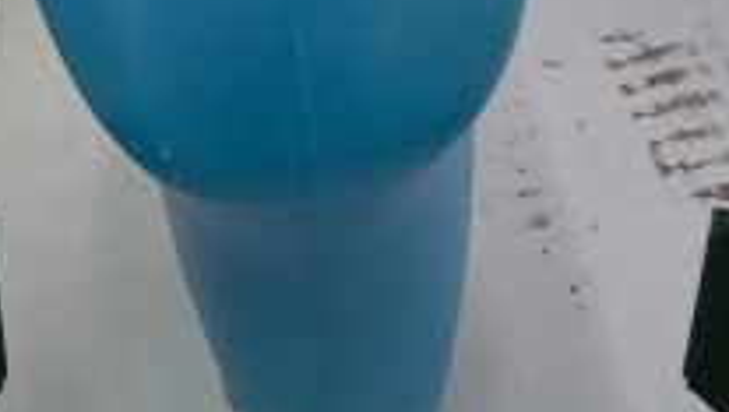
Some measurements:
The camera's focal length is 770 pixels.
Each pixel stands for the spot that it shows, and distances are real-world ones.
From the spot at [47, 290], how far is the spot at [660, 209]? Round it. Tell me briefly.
I get 18 cm.

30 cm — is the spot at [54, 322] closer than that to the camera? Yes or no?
Yes.

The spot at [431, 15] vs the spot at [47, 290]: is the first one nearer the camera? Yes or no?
Yes.

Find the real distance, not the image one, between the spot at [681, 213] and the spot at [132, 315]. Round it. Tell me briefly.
Straight line: 16 cm.

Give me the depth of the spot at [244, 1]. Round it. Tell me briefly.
6 cm.

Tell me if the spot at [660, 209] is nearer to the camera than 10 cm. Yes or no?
No.

